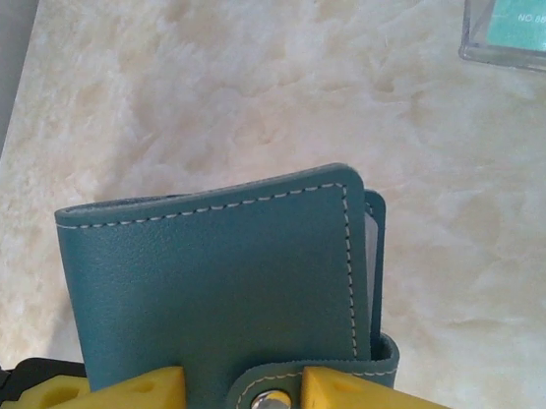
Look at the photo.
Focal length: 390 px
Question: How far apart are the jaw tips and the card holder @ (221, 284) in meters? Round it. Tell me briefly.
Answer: Distance from the fingertips to the card holder @ (221, 284): 0.03 metres.

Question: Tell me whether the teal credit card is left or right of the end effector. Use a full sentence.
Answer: Relative to my fingers, the teal credit card is on my right.

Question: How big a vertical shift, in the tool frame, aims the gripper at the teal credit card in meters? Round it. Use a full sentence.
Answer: In the wrist camera image, the vertical offset of the teal credit card from the gripper's pointing line is 0.09 metres up.

